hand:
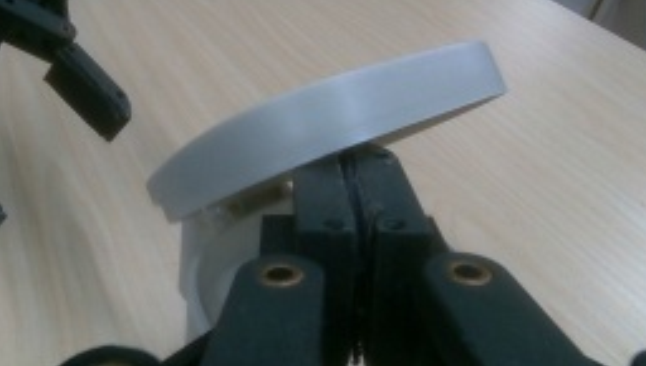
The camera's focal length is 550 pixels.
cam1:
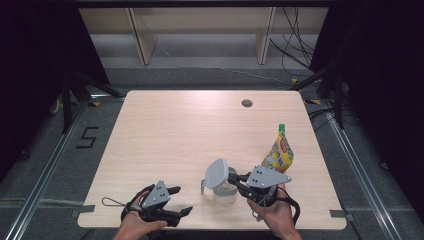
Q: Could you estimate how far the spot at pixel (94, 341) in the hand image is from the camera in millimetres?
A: 233 millimeters.
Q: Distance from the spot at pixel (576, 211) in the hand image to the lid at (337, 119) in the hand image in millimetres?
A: 294 millimeters.
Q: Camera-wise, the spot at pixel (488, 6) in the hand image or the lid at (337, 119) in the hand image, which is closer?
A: The lid at (337, 119) in the hand image.
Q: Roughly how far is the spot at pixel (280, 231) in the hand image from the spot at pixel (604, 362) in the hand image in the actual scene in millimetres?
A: 241 millimeters.
